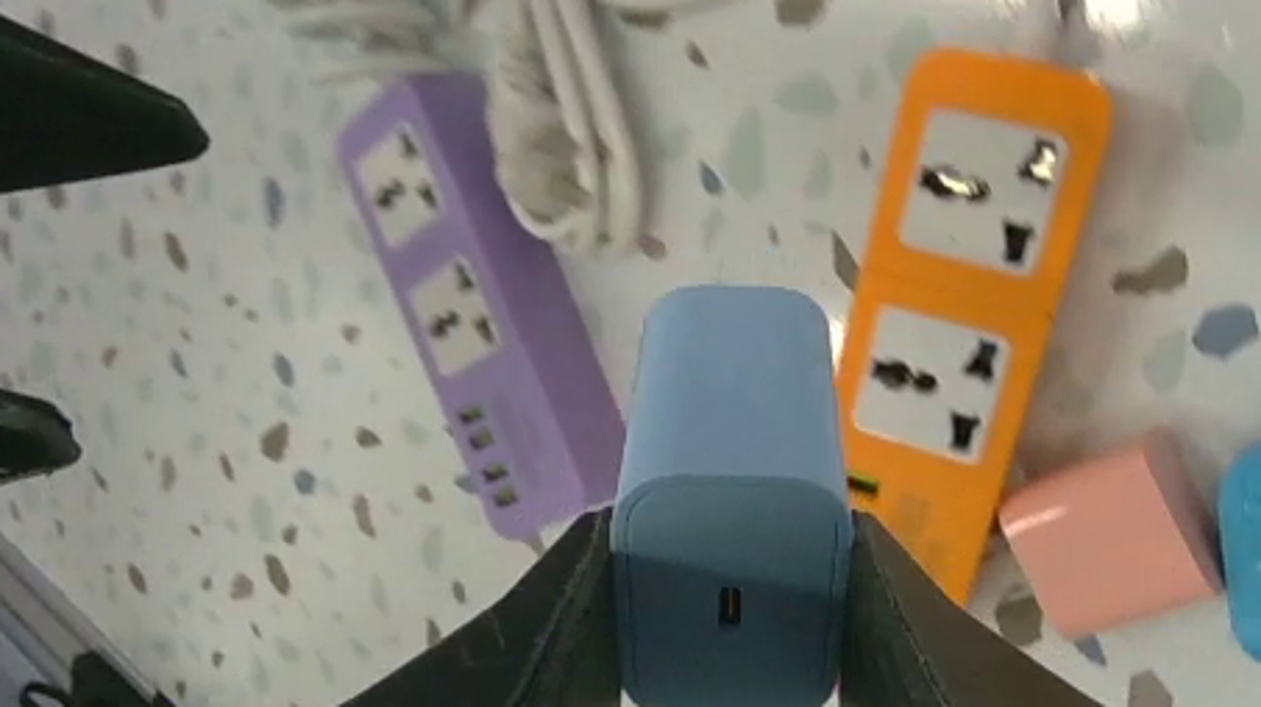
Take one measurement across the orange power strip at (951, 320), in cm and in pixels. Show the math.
Actual size ≈ 4.9 cm
Opposite edges: (854, 296), (1048, 344)
Size in the image = √((1048 - 854)² + (344 - 296)²) = 200 px
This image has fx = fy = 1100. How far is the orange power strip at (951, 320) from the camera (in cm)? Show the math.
Depth = focal length · actual size / size in the image = 1100 · 4.9 / 200 = 26.9 cm
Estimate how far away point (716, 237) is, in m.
0.346
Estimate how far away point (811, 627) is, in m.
0.100
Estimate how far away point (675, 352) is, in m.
0.140
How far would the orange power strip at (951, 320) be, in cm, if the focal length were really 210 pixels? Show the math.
Depth = focal length · actual size / size in the image = 210 · 4.9 / 200 = 5.1 cm
